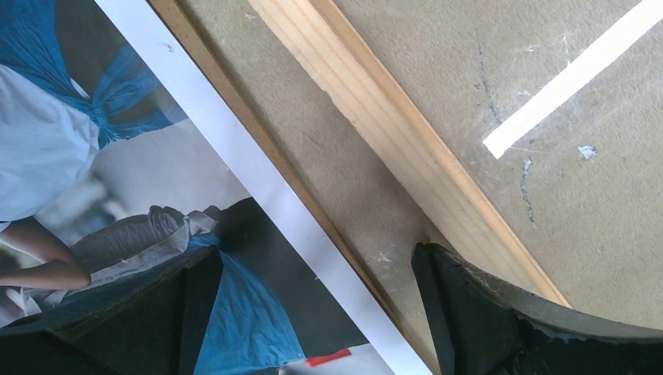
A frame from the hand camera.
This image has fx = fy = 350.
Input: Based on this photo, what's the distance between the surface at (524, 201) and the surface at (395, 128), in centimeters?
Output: 6.0 centimeters.
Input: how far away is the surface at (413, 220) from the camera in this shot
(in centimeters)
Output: 14.5 centimeters.
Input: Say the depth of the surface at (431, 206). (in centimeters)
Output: 13.9 centimeters.
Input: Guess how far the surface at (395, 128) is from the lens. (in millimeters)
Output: 129 millimeters.
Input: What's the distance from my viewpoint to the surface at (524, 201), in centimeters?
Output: 13.7 centimeters.
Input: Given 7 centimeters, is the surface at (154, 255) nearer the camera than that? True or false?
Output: False.
